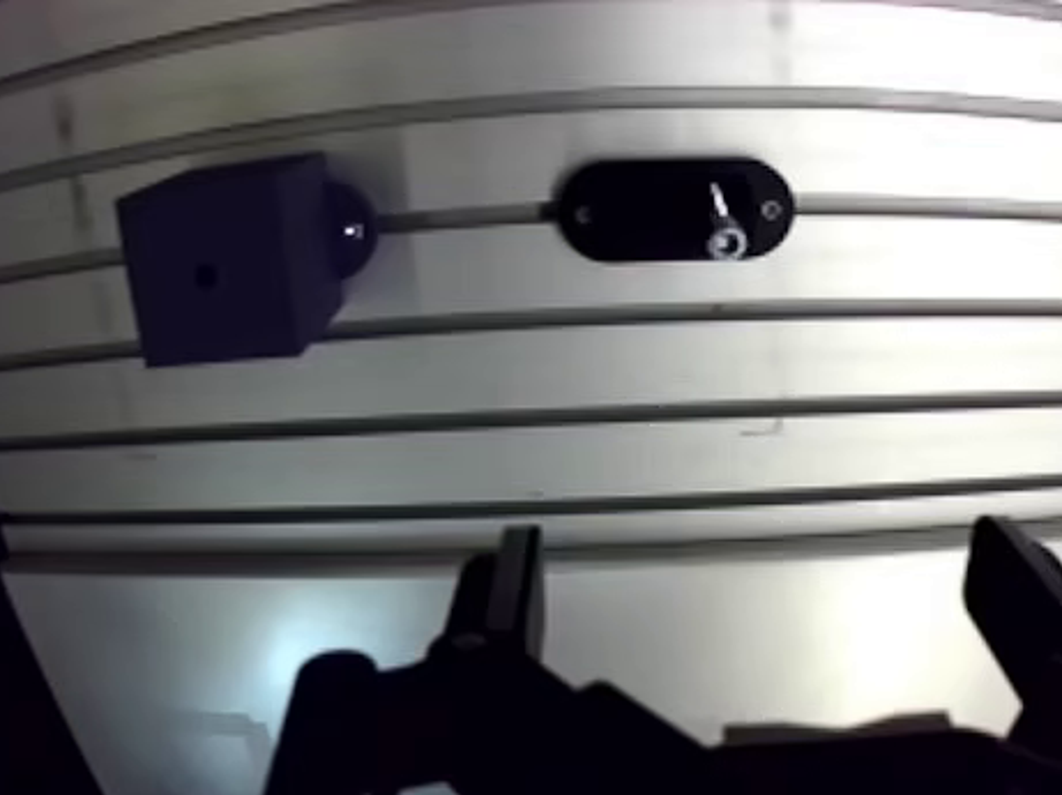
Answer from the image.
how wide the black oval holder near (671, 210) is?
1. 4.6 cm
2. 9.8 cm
1

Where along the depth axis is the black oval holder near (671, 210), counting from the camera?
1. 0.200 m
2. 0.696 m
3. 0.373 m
3

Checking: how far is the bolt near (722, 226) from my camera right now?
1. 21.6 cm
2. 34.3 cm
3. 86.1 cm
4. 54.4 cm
2

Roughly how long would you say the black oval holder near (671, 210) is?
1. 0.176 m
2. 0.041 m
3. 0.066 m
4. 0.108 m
4

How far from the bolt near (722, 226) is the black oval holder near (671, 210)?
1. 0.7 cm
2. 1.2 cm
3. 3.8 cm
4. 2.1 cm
3

